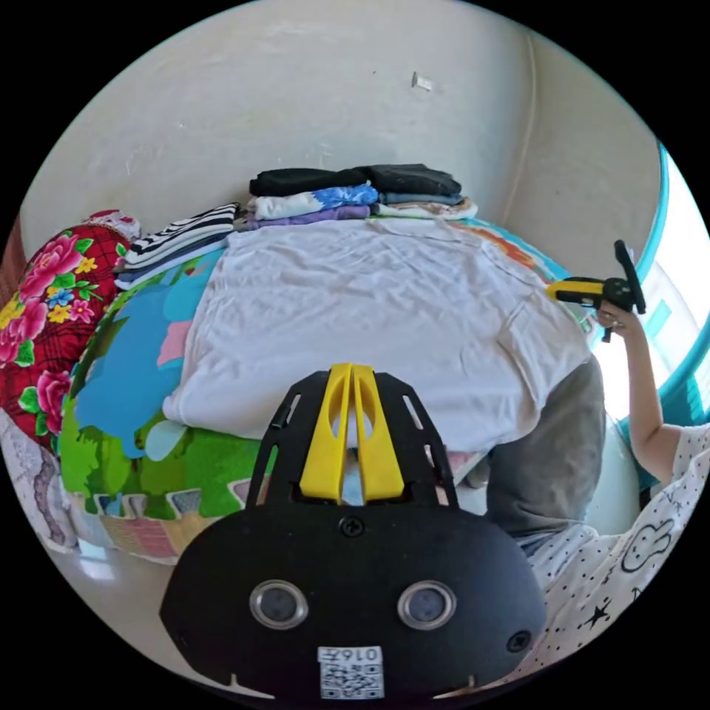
depth at the spot at pixel <215, 449>: 6.9 inches
the spot at pixel <310, 200> camera range: 20.1 inches
the spot at pixel <538, 339> depth (from camera): 9.9 inches
deeper of the spot at pixel <354, 262> and the spot at pixel <339, 345>: the spot at pixel <354, 262>
estimated 3D distance, the spot at pixel <538, 339> to the spot at pixel <354, 262>: 14.1 inches
the spot at pixel <288, 304> depth estimate: 11.9 inches
